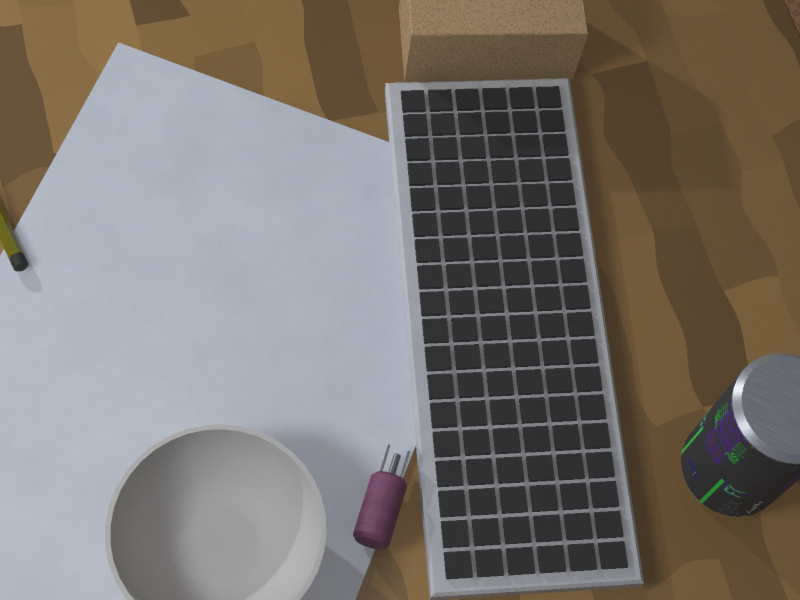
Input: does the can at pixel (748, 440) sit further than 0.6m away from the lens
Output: yep
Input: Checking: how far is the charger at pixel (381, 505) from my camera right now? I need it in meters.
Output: Roughly 0.859m from the viewpoint.
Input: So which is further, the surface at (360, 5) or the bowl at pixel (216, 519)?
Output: The surface at (360, 5) is more distant.
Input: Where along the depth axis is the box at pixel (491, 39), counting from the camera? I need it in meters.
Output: 0.969m or so.
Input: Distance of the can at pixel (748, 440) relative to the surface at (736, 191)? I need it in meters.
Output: ~0.255m
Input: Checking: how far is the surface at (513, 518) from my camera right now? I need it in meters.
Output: I'd say 0.875m.
